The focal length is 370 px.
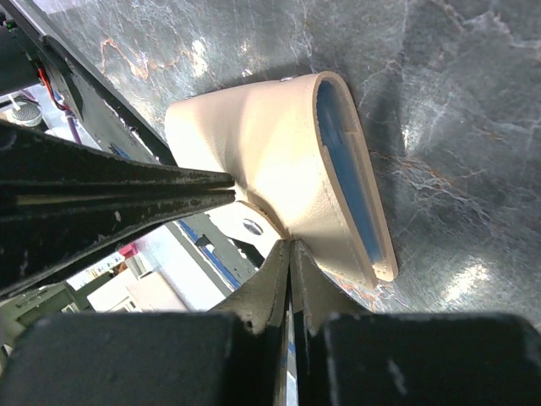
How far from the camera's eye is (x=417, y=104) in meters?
0.087

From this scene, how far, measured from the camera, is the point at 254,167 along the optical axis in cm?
13.1

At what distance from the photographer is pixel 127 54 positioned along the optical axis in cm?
22.7

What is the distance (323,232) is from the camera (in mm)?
122

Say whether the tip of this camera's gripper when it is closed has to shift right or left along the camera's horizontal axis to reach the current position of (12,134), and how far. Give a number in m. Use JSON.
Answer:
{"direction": "left", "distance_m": 0.069}

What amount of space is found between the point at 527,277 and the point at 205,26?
0.136 m

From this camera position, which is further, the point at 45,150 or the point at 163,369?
the point at 45,150

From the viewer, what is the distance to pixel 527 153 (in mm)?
73

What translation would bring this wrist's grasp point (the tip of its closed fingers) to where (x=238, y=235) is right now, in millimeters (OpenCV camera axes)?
(-24, -2, 31)

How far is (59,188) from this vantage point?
0.318 ft

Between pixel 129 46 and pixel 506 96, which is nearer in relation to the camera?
pixel 506 96

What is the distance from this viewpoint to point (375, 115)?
0.326 ft

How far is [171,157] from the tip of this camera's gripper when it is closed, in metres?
0.164

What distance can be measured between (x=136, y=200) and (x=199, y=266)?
0.258 m

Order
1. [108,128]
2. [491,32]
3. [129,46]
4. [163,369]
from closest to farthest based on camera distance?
[163,369] → [491,32] → [129,46] → [108,128]

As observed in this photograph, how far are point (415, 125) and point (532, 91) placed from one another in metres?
0.028

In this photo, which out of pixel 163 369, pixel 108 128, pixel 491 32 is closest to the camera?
pixel 163 369

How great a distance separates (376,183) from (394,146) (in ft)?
0.055

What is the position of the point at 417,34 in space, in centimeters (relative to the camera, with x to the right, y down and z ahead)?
(3.2, -3.7, 7.8)

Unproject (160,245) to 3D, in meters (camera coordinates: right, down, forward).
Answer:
(-0.146, 0.057, 0.497)

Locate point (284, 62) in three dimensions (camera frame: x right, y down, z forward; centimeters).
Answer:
(0.5, -4.5, 11.8)

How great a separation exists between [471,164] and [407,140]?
0.018 m

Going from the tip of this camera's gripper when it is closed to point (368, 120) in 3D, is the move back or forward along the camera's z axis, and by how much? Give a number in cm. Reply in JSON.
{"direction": "back", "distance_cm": 4.7}

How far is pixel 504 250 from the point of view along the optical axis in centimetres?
8.9

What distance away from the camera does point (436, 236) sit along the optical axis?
0.343ft

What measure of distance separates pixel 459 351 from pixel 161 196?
4.10 inches

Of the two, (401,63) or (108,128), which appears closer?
(401,63)
